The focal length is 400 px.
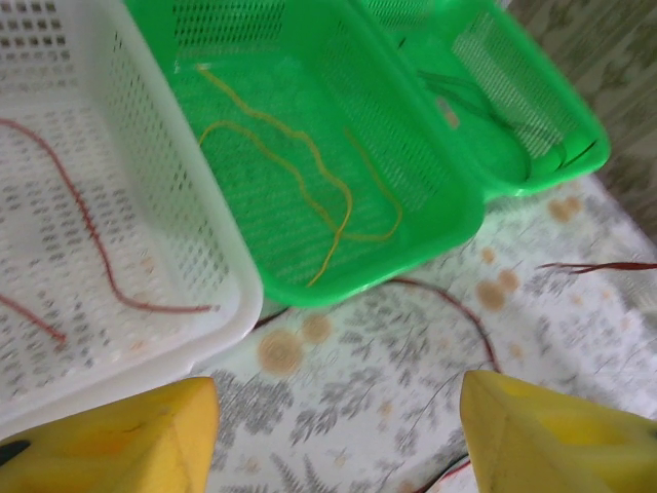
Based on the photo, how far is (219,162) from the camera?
426mm

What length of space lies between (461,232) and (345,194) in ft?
0.48

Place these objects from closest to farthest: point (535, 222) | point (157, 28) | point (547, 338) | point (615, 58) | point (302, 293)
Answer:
point (302, 293) < point (157, 28) < point (547, 338) < point (535, 222) < point (615, 58)

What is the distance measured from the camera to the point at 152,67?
325mm

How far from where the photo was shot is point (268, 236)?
40.6 centimetres

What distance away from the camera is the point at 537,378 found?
0.44 m

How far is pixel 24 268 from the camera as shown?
0.32 meters

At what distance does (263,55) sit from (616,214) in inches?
23.11

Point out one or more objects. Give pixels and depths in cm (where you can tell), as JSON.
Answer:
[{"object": "white basket", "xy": [231, 298], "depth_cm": 27.6}, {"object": "red cable", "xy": [87, 221]}, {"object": "yellow cable", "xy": [337, 181]}]

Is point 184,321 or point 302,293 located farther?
point 184,321

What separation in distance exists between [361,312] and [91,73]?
35.1cm

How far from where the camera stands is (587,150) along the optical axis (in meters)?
0.53

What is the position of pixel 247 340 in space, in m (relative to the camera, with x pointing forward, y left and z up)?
(0.356, 0.075, -0.083)

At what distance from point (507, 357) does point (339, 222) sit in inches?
9.37

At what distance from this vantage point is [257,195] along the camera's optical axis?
0.42 meters

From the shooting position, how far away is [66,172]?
1.198ft

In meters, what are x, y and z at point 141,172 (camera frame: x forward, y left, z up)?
(0.364, 0.175, 0.069)

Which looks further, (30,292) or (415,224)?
(415,224)
